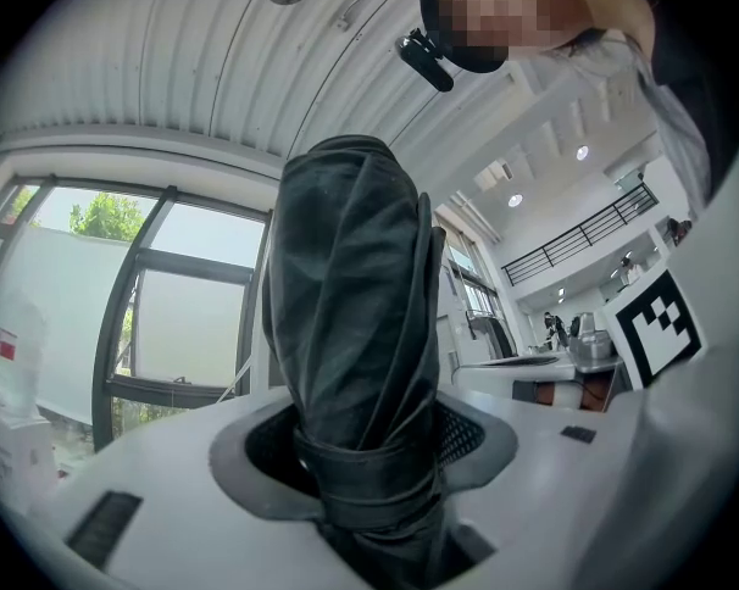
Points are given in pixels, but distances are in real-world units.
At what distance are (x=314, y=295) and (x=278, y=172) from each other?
1.71 m

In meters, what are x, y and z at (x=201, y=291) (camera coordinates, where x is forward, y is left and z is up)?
(0.991, 1.142, 0.023)

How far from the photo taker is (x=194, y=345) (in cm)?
88.3

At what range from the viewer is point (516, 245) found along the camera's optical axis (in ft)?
15.08

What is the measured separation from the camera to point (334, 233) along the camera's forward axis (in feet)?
0.26

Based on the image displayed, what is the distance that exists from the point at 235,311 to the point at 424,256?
54.49 inches

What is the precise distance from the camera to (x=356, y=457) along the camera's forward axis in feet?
0.20

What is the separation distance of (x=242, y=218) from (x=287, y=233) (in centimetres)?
177.3

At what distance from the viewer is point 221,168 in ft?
3.33

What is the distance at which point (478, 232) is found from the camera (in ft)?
14.31

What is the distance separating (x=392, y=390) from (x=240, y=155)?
1.80m

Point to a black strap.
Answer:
[367, 467]

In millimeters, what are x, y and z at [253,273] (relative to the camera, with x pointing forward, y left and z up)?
(1190, 840, 156)

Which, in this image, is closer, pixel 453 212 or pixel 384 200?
pixel 384 200

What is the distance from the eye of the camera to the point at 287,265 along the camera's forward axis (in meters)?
0.08

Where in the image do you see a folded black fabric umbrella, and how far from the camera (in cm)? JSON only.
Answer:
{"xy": [351, 313], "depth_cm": 7.4}

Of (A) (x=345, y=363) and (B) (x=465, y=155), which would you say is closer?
(A) (x=345, y=363)

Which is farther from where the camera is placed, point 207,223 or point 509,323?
point 509,323

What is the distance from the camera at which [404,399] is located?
72 mm
